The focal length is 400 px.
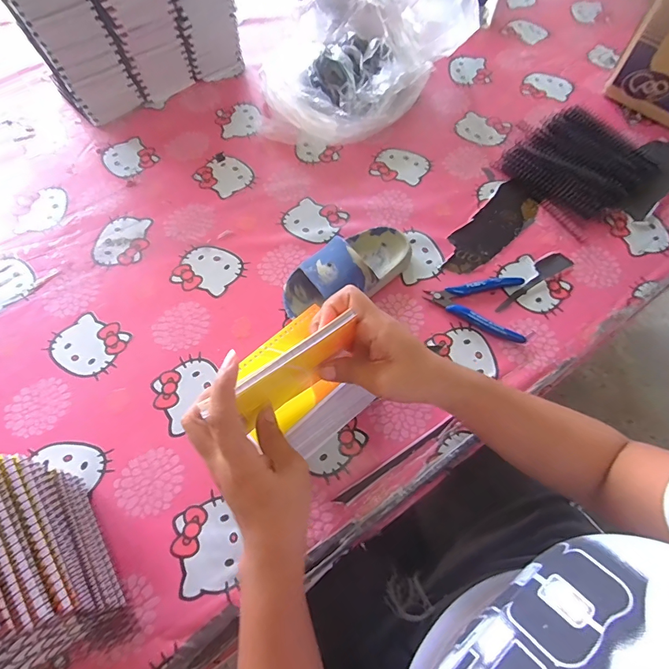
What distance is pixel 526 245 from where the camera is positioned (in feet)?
1.749

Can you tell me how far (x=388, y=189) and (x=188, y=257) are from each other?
29.5 cm

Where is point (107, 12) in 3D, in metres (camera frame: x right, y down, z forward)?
(-0.308, -0.438, 0.547)

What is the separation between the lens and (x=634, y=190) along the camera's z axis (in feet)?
1.841

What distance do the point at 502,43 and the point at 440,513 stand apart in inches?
32.23

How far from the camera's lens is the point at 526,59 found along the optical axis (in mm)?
710

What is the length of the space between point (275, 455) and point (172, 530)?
172 mm

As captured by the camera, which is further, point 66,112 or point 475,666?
point 66,112

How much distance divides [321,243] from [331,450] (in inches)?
10.65

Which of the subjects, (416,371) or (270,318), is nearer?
(416,371)

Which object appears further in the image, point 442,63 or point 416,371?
point 442,63

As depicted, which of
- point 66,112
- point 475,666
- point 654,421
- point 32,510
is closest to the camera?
point 475,666

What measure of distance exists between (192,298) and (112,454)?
0.639 feet

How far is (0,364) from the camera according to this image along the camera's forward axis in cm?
46.3

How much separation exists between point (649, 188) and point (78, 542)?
0.795 metres

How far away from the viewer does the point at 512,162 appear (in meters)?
0.587

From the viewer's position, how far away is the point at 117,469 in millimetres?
409

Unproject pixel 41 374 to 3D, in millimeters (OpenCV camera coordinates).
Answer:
(-332, 45, 457)

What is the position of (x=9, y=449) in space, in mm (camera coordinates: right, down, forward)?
(-336, 119, 416)

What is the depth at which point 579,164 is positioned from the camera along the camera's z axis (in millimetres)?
568

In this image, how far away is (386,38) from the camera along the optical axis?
59.9 cm

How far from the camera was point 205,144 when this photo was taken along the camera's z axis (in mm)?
626

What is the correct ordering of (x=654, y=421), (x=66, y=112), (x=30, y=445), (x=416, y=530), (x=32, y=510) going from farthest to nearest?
(x=654, y=421) → (x=66, y=112) → (x=416, y=530) → (x=30, y=445) → (x=32, y=510)
